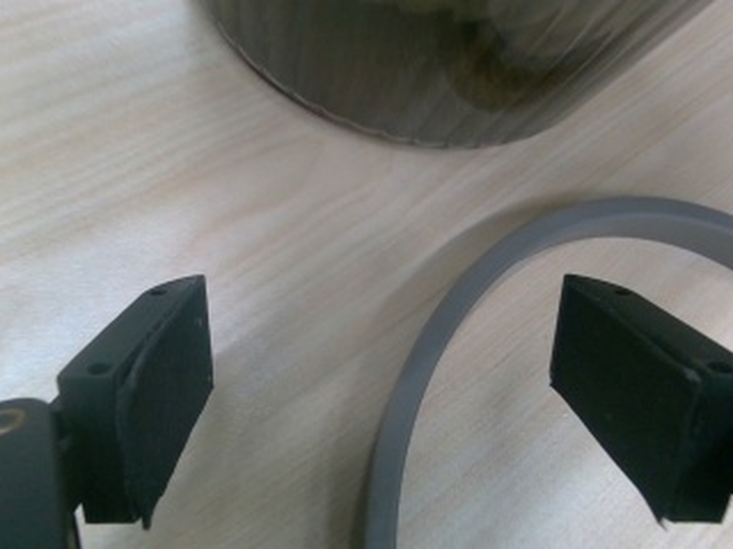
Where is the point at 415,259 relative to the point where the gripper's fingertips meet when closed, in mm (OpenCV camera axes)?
(13, -12, 42)

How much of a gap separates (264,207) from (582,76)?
10.0 centimetres

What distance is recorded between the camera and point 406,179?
16.4 centimetres

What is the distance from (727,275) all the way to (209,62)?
0.650ft

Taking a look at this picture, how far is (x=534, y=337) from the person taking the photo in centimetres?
15.9

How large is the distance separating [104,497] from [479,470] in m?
0.10

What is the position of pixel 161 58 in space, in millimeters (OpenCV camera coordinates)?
(-65, -68, 152)

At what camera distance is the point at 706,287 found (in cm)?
18.6

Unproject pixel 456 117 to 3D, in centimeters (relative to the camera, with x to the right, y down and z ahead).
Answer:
(2.7, -4.8, 15.4)

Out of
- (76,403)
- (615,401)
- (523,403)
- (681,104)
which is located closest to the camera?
(76,403)

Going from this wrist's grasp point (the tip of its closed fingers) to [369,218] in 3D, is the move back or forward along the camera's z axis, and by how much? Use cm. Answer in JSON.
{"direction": "forward", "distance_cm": 4.1}

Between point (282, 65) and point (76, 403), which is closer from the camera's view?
point (76, 403)

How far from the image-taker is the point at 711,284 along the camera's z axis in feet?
0.61

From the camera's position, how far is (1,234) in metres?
0.12

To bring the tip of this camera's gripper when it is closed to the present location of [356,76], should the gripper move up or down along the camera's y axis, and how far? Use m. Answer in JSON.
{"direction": "up", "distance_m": 0.063}

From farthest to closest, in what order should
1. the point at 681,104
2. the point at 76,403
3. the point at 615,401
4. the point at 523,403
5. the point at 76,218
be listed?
1. the point at 681,104
2. the point at 523,403
3. the point at 76,218
4. the point at 615,401
5. the point at 76,403

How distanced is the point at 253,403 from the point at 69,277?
0.06m

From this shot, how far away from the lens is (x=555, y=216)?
0.554 ft

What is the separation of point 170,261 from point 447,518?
0.10 meters

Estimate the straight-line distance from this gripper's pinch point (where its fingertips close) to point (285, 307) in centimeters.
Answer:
3.6

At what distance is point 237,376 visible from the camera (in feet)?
0.43

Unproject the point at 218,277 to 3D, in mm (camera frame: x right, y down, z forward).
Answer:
(-41, 1, 136)

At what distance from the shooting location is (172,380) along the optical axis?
79mm

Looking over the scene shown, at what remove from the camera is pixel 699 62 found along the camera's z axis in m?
0.23

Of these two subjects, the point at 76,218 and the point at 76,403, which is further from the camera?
the point at 76,218

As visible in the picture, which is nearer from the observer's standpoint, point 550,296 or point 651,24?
point 651,24
